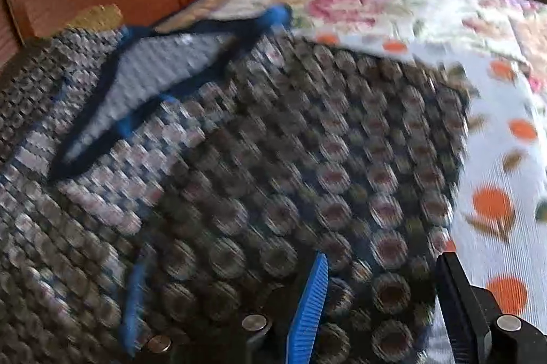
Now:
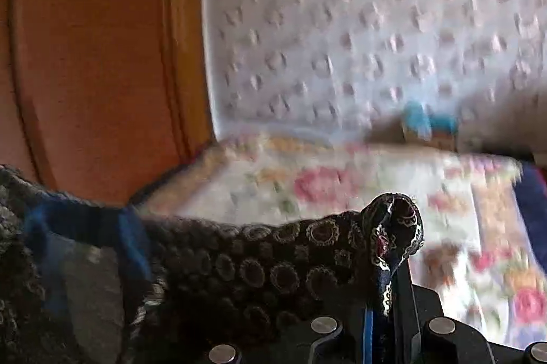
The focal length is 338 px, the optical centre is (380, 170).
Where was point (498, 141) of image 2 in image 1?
out of view
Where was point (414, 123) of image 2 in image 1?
out of view
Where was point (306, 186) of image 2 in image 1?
[322, 7]
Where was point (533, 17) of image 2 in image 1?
out of view
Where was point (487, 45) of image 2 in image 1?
out of view
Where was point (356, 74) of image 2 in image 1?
out of view
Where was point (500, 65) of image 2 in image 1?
out of view
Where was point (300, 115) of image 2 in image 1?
out of view
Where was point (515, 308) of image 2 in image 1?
out of view
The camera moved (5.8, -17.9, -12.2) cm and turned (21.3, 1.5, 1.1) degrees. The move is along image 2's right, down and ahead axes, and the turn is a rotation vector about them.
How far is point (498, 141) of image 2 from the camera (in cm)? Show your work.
Same point in image 1: out of view, so can't triangulate
Estimated depth ≈ 204.5 cm
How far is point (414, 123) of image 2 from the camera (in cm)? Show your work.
Same point in image 1: out of view, so can't triangulate
Estimated depth ≈ 202.9 cm
